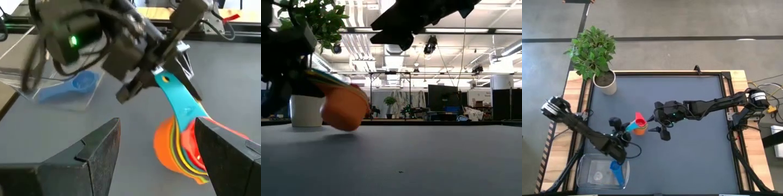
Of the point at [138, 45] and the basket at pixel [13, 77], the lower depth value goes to the point at [138, 45].
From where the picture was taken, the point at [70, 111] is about 35 cm away.
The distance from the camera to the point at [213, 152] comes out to 8 cm.
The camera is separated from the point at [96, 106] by 35 cm.
